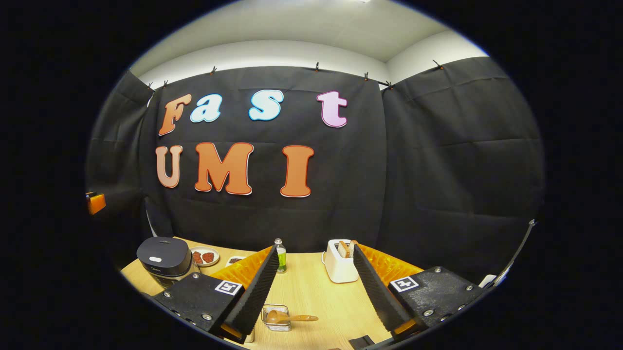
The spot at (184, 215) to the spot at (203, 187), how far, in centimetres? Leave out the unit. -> 28
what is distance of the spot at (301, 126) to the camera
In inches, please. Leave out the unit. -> 33
